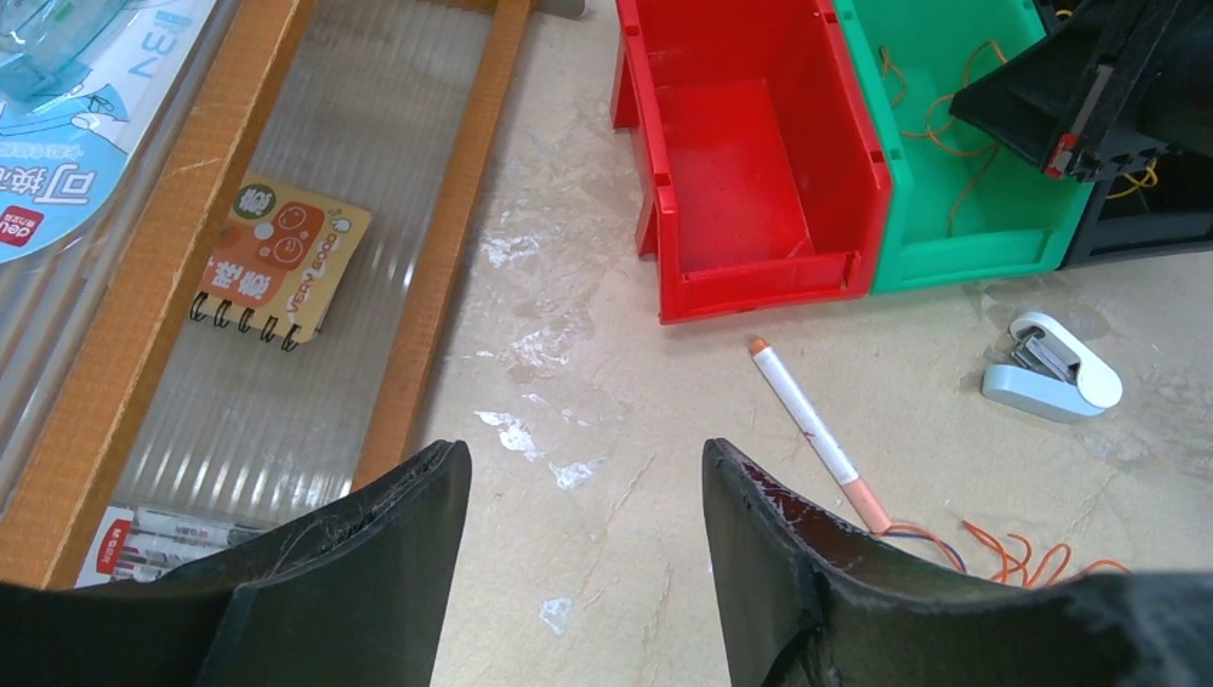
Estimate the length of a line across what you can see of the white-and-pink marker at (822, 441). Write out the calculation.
Real size ≈ 12.5 cm
Edges: (753, 341), (885, 532)
Size in the image = √((885 - 753)² + (532 - 341)²) = 232 px
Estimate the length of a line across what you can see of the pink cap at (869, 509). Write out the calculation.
Real size ≈ 3.0 cm
Edges: (851, 482), (884, 531)
Size in the image = √((884 - 851)² + (531 - 482)²) = 59 px
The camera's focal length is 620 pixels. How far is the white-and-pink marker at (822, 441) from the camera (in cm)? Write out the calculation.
Depth = focal length · real size / size in the image = 620 · 12.5 / 232 = 33.4 cm
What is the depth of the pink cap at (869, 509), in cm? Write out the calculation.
Depth = focal length · real size / size in the image = 620 · 3.0 / 59 = 31.5 cm
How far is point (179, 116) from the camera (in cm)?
19.7
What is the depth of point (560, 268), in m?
0.363
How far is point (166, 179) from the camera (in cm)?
18.9
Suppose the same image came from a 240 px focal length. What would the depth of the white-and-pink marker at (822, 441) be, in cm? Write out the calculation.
Depth = focal length · real size / size in the image = 240 · 12.5 / 232 = 12.9 cm
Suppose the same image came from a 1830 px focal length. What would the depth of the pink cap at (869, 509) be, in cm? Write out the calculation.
Depth = focal length · real size / size in the image = 1830 · 3.0 / 59 = 93.1 cm
